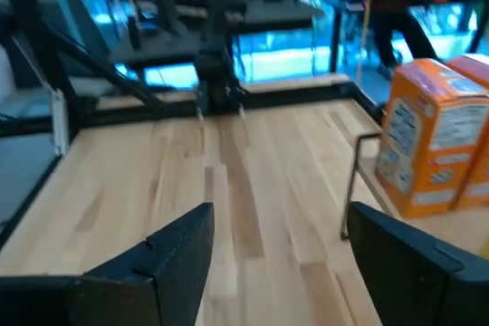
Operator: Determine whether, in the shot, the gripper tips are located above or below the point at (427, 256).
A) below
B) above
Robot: B
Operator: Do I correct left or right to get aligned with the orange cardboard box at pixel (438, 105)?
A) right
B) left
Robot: A
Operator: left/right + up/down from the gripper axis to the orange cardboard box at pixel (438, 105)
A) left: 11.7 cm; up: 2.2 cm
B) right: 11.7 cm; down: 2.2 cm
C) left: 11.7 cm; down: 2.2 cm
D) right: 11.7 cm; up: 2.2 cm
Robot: D
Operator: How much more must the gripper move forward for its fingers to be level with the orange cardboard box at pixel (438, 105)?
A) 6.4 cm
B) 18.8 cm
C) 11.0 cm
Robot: C
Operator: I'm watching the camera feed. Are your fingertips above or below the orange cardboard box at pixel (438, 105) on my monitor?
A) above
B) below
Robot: B
